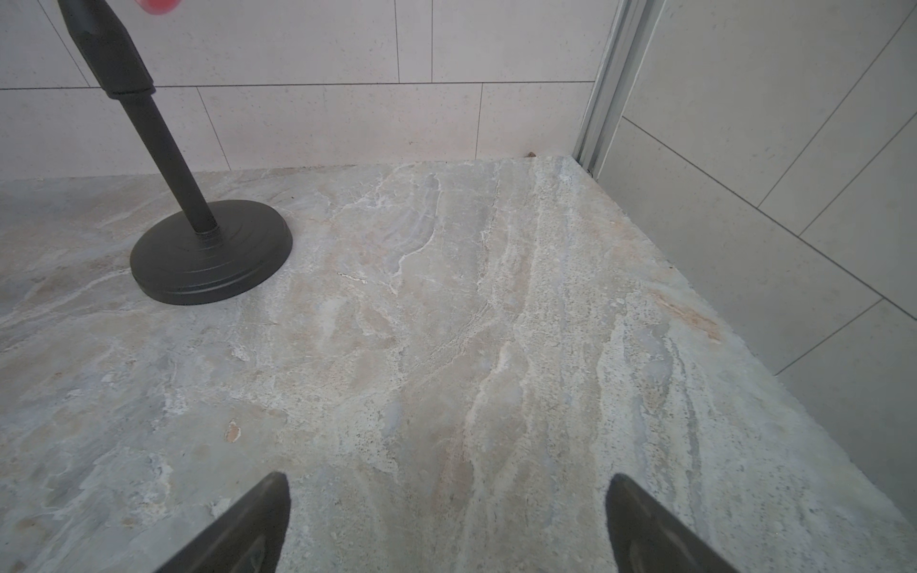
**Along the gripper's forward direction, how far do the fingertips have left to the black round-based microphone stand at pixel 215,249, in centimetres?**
18.9 centimetres.

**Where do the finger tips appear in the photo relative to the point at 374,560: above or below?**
Above.

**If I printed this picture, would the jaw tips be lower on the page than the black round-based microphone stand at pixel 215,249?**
Yes.

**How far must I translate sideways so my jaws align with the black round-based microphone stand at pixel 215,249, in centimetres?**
18.9 centimetres to the left.

